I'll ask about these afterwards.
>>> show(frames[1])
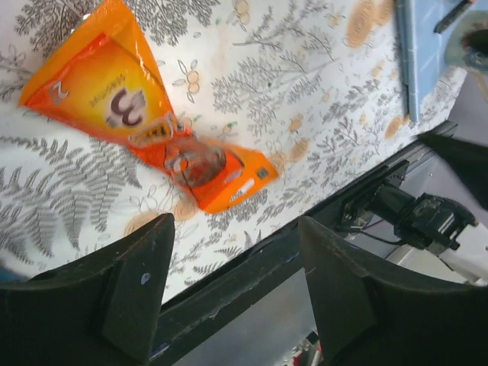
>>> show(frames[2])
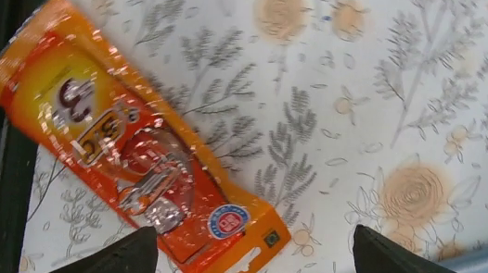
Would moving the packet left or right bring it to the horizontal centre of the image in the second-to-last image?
Right
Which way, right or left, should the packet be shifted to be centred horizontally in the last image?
Right
